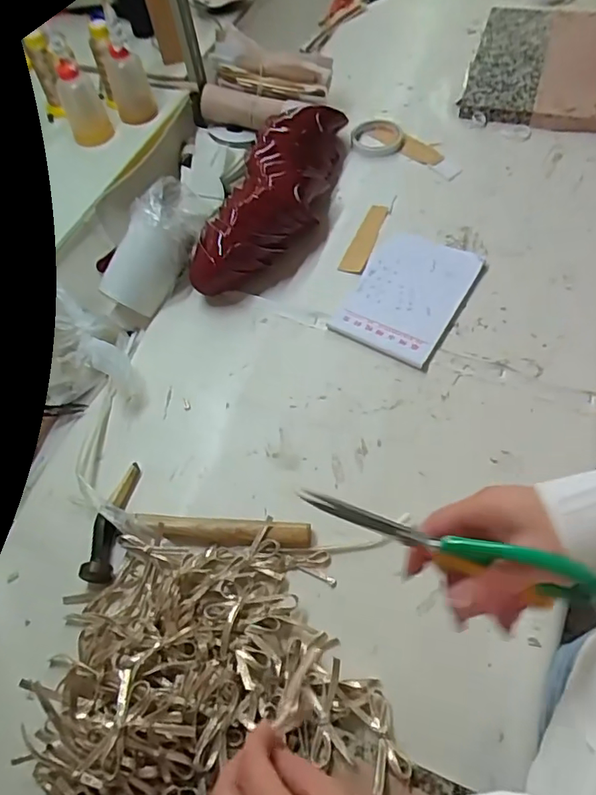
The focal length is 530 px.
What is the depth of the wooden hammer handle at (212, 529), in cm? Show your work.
Endpoints: (138, 523), (313, 532)
Real size ≈ 19.2 cm
Size in the image = sqrt((313 - 138)^2 + (532 - 523)^2) = 175 px
Depth = focal length * real size / size in the image = 530 * 19.2 / 175 = 58.1 cm
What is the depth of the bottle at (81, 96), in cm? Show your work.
Endpoints: (51, 31), (96, 147)
Real size ≈ 20.3 cm
Size in the image = sqrt((96 - 51)^2 + (147 - 31)^2) = 124 px
Depth = focal length * real size / size in the image = 530 * 20.3 / 124 = 86.8 cm
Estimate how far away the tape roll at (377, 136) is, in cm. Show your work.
Endpoints: (350, 138), (404, 138)
Real size ≈ 9.8 cm
Size in the image = 404 - 350 = 54 px
Depth = focal length * real size / size in the image = 530 * 9.8 / 54 = 96.2 cm
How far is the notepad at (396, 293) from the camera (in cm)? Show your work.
Endpoints: (437, 243), (374, 349)
Real size ≈ 17.7 cm
Size in the image = sqrt((437 - 374)^2 + (349 - 243)^2) = 123 px
Depth = focal length * real size / size in the image = 530 * 17.7 / 123 = 76.3 cm
